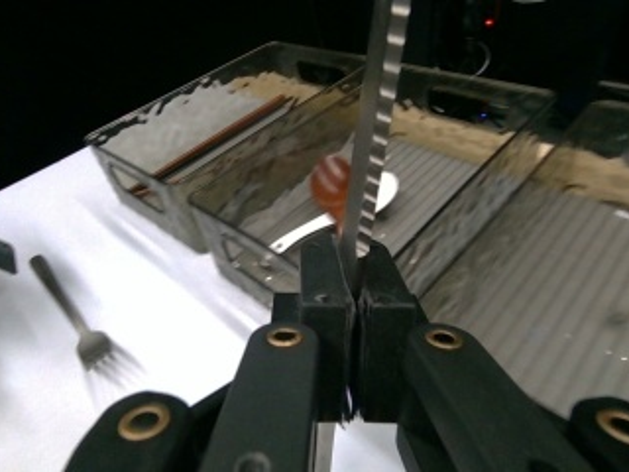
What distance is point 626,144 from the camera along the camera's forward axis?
33.2 cm

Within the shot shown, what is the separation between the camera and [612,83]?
5.575 feet

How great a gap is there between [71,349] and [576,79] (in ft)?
5.268

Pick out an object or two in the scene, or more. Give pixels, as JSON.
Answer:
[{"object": "serrated blade", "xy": [372, 126]}]

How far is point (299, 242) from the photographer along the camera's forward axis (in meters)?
0.345

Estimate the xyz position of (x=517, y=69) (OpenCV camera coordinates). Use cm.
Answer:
(77.0, -63.1, 164.9)

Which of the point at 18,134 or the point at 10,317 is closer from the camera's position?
the point at 10,317

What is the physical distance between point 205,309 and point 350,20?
133.8cm

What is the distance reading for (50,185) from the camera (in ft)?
1.613

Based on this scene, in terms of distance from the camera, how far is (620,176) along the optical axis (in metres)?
0.345

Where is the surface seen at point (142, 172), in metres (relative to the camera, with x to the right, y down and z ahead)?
(-0.138, -0.051, 0.337)

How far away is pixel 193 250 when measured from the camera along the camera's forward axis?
0.373 metres

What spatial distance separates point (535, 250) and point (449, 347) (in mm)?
290

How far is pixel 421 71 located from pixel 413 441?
1.304ft

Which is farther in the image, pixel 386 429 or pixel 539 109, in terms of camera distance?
pixel 539 109

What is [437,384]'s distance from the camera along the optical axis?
0.200 ft

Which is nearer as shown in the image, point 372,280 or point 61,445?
point 372,280

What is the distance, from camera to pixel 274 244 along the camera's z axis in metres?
0.343
